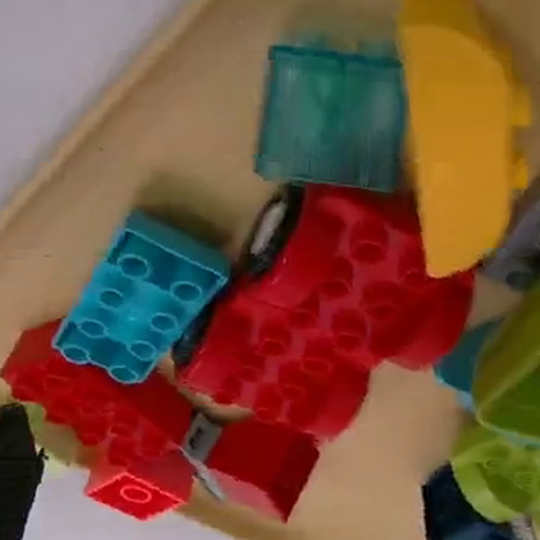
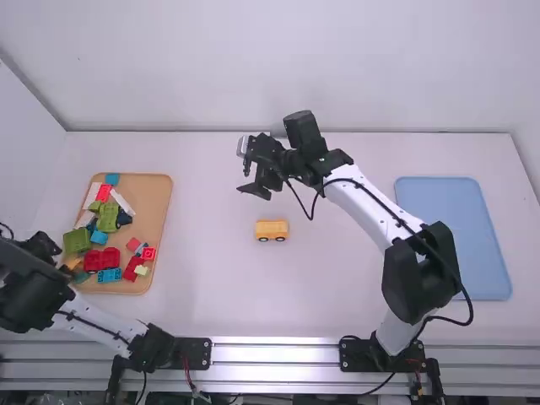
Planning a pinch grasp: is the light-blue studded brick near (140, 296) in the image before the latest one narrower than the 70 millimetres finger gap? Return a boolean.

True

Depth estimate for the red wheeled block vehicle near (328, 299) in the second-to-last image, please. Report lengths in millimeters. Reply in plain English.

Depth: 167 millimetres.

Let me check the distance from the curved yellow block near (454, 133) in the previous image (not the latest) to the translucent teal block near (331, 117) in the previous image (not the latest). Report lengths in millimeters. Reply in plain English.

Roughly 29 millimetres in a straight line.

